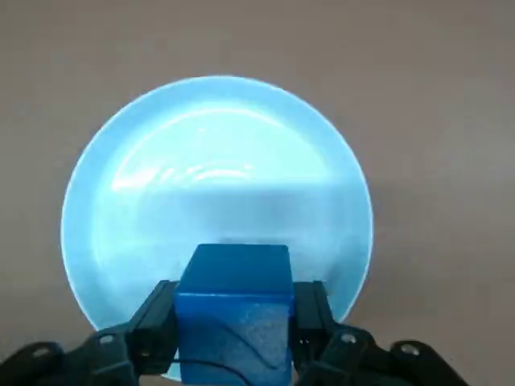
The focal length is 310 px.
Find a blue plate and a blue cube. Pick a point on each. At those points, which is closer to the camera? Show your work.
Blue plate: pixel (217, 161), depth: about 20.2 cm
Blue cube: pixel (232, 297), depth: about 11.7 cm
Depths: 11.7 < 20.2
Answer: blue cube
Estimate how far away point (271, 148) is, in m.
0.205
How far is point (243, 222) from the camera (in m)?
0.204
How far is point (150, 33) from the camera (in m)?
0.200
